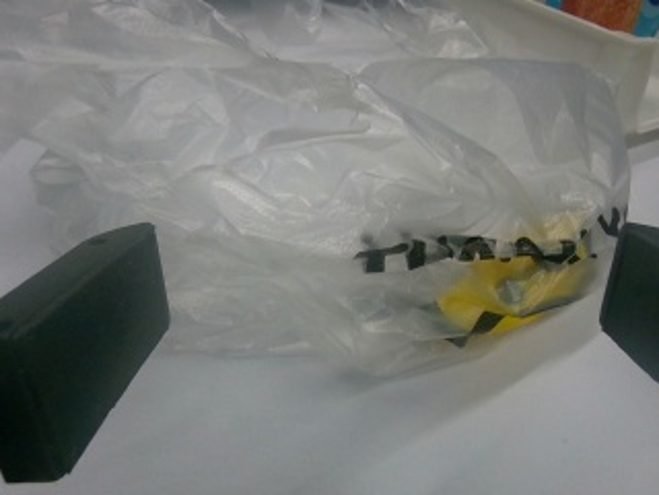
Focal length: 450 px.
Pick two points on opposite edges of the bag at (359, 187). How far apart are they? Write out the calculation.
Physical size ≈ 26.1 cm
Edge pixels: (36, 187), (629, 187)
Apparent size = 629 - 36 = 593 px
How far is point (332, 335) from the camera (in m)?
0.151
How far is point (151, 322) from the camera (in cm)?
8.3
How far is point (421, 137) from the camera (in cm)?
13.7
